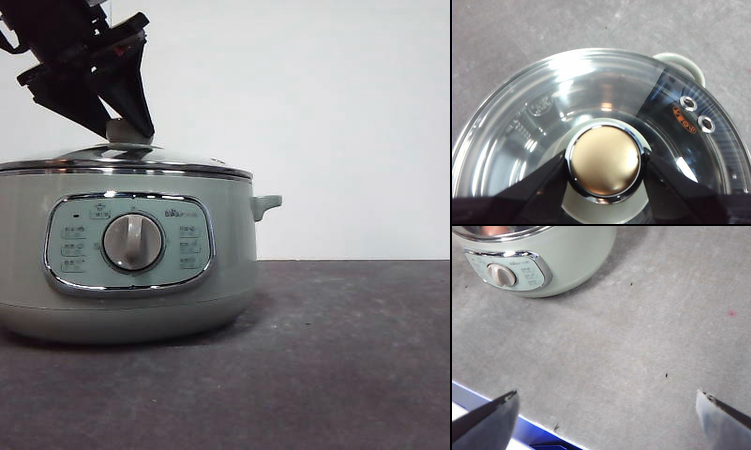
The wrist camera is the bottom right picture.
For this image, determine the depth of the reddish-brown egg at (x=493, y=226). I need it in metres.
It's about 0.43 metres away.

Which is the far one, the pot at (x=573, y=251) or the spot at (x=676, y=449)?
The pot at (x=573, y=251) sits farther back.

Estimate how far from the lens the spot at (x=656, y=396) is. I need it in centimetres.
The depth is 35 centimetres.

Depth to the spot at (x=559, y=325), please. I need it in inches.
I'd say 17 inches.

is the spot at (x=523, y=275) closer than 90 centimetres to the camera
Yes.

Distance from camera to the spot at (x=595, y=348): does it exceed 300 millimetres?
Yes.

